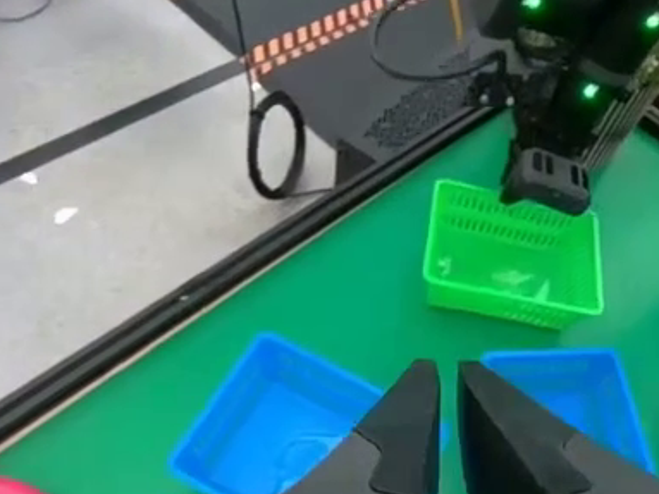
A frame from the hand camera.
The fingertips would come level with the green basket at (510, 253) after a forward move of 42.5 cm.
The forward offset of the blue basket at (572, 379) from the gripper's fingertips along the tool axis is 30.7 cm.
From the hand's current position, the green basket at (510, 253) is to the right.
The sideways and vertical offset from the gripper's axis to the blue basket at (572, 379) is 12.8 cm to the right and 17.5 cm down.
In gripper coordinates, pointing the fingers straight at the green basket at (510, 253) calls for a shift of 9.3 cm to the right and 10.2 cm down.
